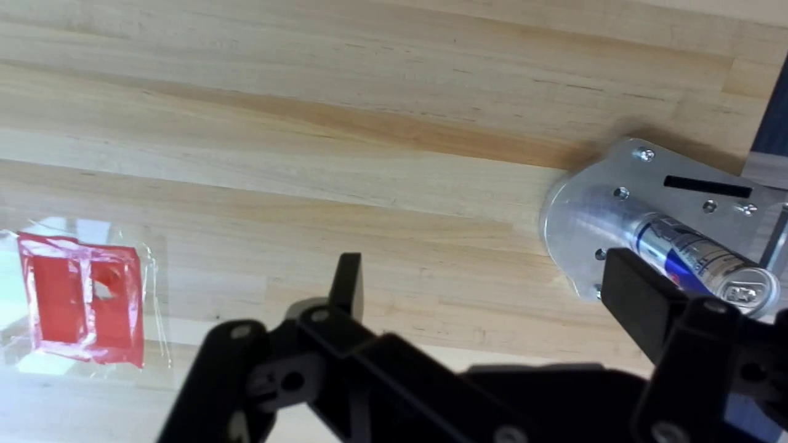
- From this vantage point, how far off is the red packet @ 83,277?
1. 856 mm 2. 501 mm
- 2
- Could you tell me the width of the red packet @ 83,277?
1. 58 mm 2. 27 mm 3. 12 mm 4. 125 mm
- 4
